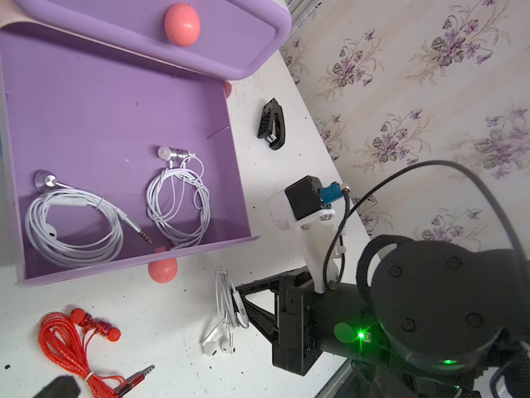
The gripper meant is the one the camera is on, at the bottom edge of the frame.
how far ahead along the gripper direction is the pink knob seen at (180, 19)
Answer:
16.4 centimetres
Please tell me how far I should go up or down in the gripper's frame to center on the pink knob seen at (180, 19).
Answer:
up 10.7 centimetres
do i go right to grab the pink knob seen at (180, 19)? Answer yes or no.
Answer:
no
